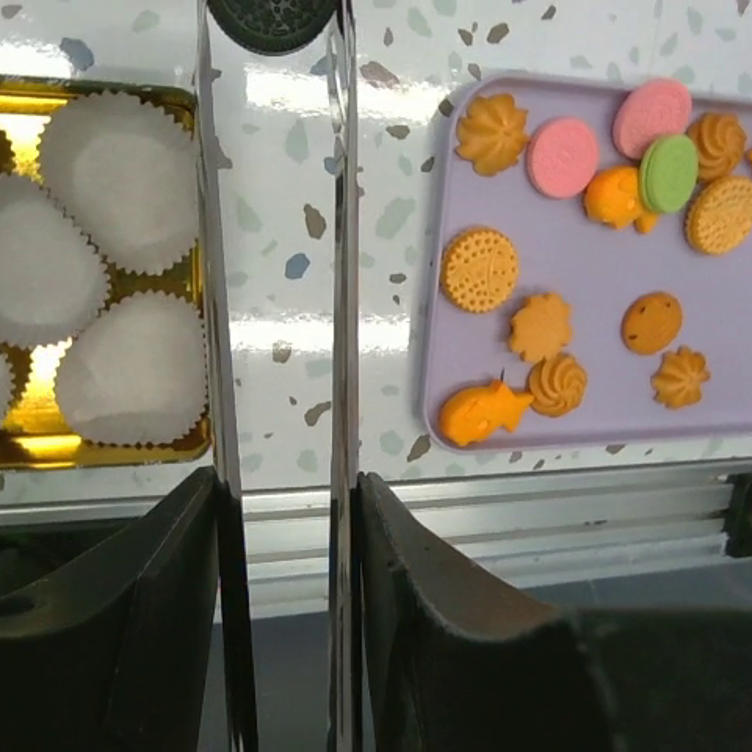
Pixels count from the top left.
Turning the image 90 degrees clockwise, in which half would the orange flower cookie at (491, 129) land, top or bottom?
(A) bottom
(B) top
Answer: (A)
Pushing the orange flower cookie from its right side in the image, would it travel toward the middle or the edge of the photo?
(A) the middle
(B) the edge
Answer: (A)
